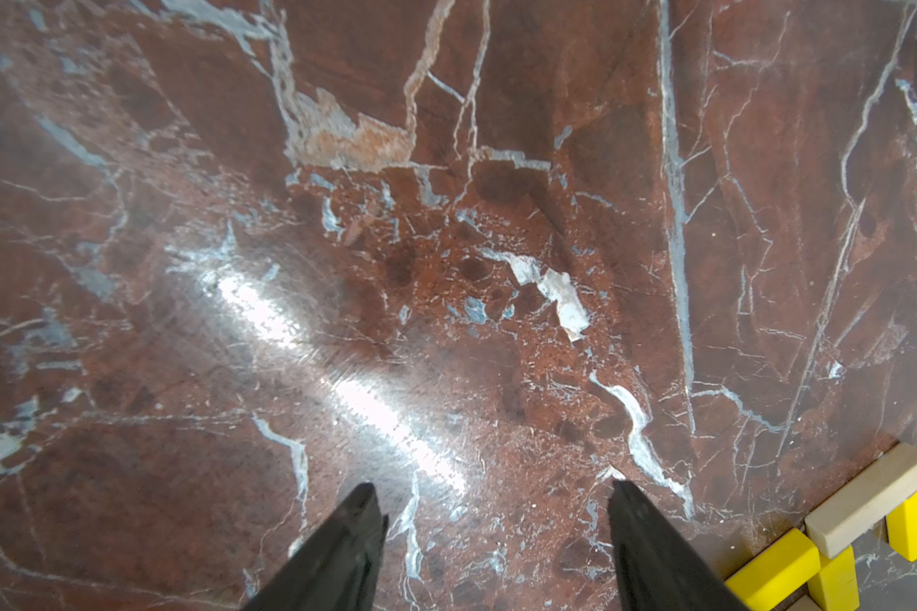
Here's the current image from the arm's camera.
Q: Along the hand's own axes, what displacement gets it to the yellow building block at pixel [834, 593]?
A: Right: 25.2 centimeters, down: 20.9 centimeters, forward: 7.7 centimeters
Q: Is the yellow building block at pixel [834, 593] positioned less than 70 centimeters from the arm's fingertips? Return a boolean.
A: True
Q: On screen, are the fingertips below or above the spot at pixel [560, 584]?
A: Above
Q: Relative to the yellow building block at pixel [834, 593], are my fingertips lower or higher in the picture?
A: Higher
